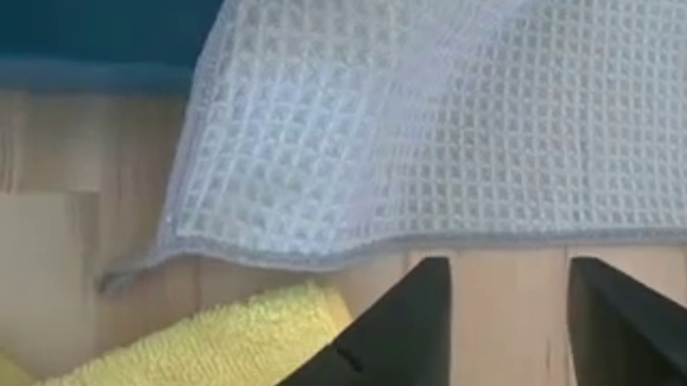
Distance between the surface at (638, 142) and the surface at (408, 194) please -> Approx. 4.4 inches.
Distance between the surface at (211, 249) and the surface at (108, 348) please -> Approx. 2.7 inches.
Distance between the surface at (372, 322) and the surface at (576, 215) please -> Approx. 9.3 inches.
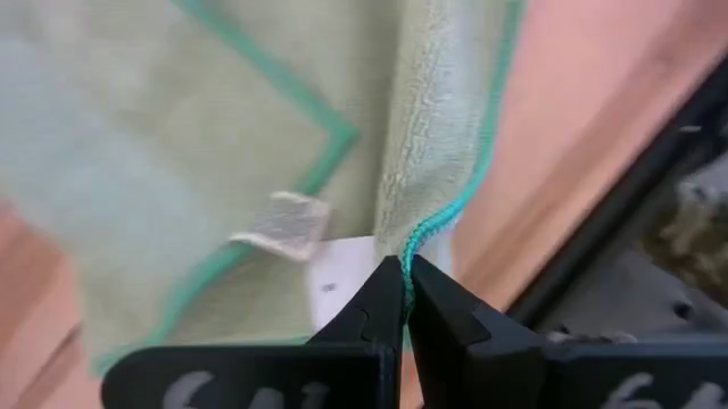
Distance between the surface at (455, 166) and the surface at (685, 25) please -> Approx. 4.3 inches.
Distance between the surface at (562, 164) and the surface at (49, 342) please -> Approx. 9.6 inches.
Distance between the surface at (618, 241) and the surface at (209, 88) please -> Approx. 7.4 inches.
